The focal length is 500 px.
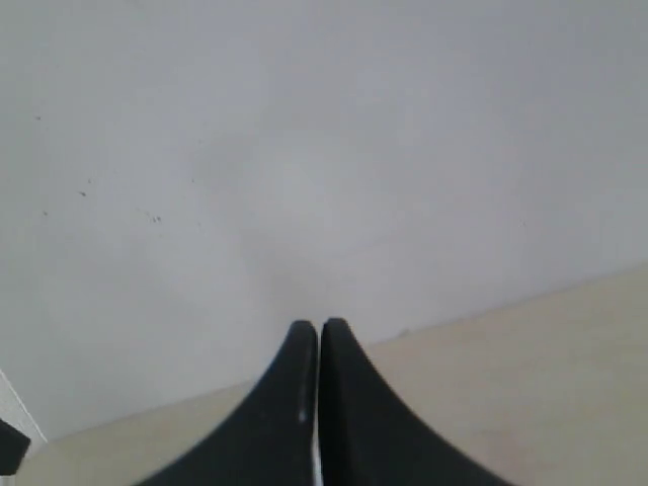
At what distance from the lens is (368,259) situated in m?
0.701

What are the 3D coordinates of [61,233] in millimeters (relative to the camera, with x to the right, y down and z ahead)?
(-435, 18, 839)

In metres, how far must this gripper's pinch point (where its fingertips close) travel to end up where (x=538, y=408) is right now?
0.412

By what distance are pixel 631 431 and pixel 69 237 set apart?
809 millimetres

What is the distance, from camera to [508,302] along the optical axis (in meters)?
0.667

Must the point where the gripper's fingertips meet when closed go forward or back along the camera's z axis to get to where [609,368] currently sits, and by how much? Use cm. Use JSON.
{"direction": "forward", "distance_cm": 34.4}

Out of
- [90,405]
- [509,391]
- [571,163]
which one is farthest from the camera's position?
[90,405]

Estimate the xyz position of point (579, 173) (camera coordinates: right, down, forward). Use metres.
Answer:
(0.299, -0.057, 0.586)

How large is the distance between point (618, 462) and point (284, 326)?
49.9 centimetres

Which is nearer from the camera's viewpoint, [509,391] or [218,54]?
[509,391]

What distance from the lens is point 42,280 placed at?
0.890m

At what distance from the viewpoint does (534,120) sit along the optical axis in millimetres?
578

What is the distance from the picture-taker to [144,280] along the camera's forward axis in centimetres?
82.1

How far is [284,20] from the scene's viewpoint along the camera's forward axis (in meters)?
0.614

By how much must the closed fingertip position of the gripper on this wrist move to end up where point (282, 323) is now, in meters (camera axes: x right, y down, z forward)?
(-0.061, 0.126, 0.660)

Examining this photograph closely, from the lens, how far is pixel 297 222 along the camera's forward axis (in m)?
0.710

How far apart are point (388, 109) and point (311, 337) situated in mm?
545

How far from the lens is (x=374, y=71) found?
23.85 inches

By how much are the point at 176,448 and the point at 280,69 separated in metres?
0.554

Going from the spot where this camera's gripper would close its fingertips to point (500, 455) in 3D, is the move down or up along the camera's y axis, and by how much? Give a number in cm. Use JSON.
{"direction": "down", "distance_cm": 16.5}

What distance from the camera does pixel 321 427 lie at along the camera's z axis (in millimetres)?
100

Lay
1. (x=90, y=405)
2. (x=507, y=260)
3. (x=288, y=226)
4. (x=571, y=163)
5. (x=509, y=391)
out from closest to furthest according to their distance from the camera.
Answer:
1. (x=509, y=391)
2. (x=571, y=163)
3. (x=507, y=260)
4. (x=288, y=226)
5. (x=90, y=405)

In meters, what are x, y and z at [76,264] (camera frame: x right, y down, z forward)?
(-0.416, 0.072, 0.852)

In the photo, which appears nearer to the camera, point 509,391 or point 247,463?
point 247,463

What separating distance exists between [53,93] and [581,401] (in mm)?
779

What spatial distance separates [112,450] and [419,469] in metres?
0.925

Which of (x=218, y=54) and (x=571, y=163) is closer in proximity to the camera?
(x=571, y=163)
